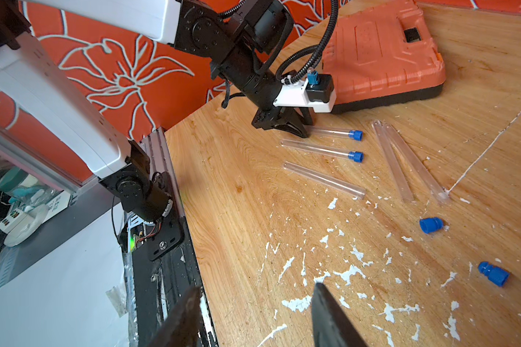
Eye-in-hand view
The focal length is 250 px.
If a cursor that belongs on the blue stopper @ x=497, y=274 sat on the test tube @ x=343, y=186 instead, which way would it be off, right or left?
Left.
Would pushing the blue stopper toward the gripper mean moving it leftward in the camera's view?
Yes.
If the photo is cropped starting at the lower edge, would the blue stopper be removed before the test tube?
Yes.
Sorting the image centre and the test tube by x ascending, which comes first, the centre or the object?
The centre.
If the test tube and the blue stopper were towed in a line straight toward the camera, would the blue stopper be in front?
Yes.
